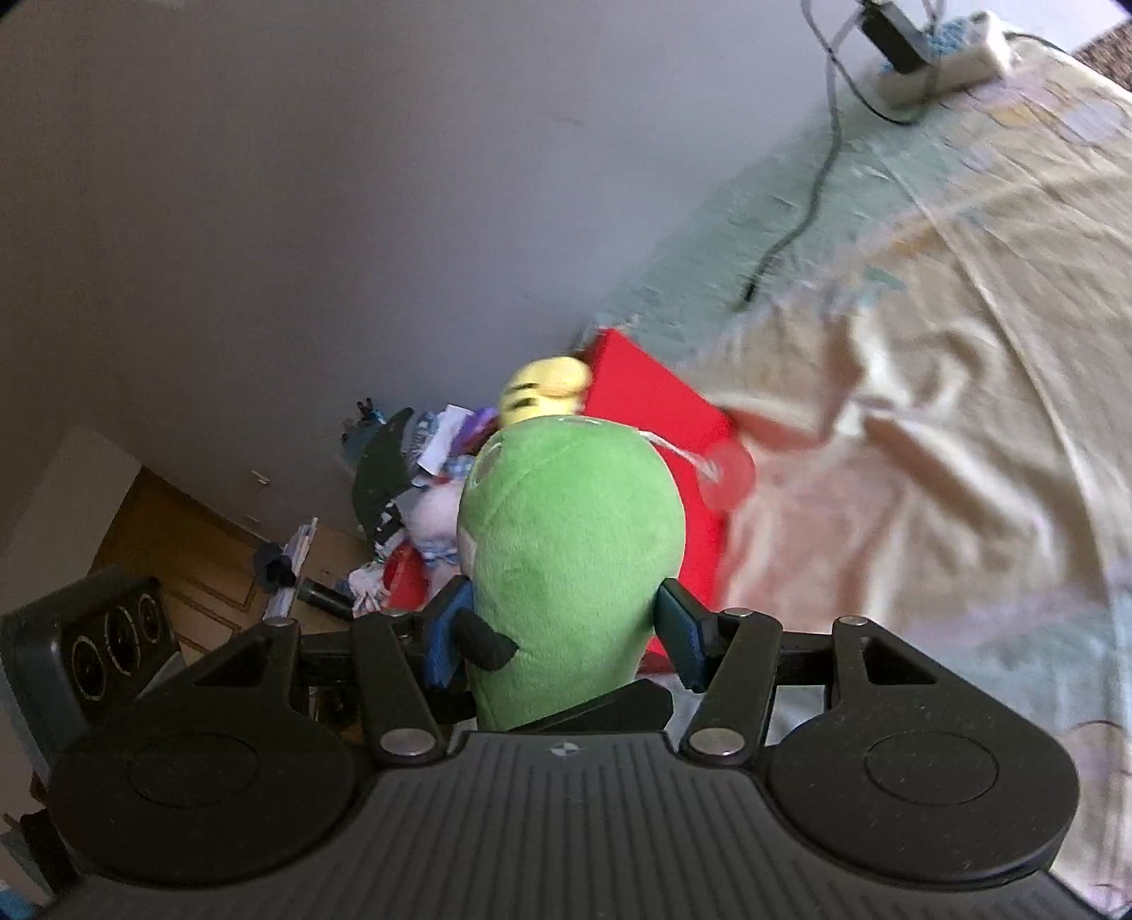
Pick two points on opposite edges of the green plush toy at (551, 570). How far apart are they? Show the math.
Actual span ≈ 5.4 cm
Endpoints: (469, 577), (680, 561)
Span in the image = sqrt((680 - 469)^2 + (577 - 561)^2) = 212 px
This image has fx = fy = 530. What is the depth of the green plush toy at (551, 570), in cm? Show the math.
Depth = focal length * actual span / span in the image = 530 * 5.4 / 212 = 13.5 cm
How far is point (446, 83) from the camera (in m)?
0.556
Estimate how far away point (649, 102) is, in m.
0.535
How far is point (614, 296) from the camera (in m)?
0.778
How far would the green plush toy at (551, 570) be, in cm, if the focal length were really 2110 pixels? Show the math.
Depth = focal length * actual span / span in the image = 2110 * 5.4 / 212 = 53.7 cm
